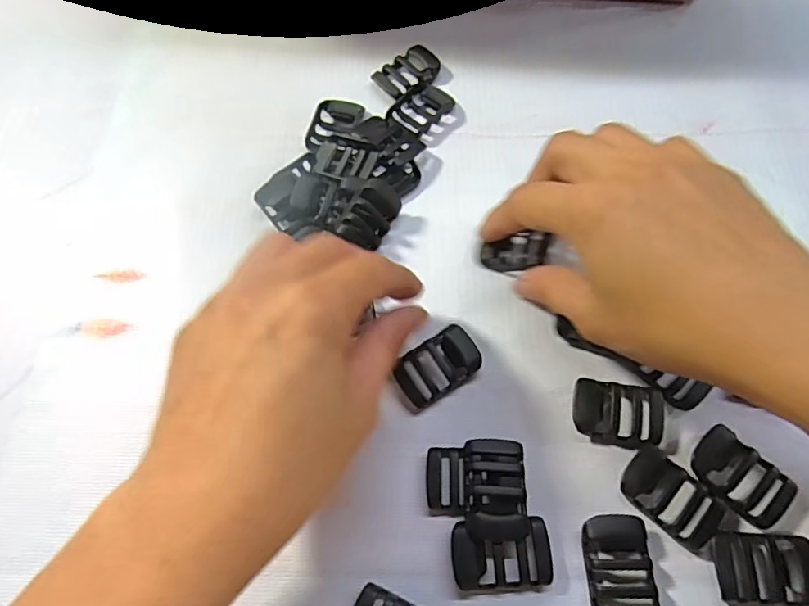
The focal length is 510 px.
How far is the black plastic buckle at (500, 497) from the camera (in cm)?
21.1
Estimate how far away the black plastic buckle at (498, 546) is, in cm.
20.2
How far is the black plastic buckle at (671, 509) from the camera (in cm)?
20.7
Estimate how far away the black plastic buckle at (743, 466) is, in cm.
21.1
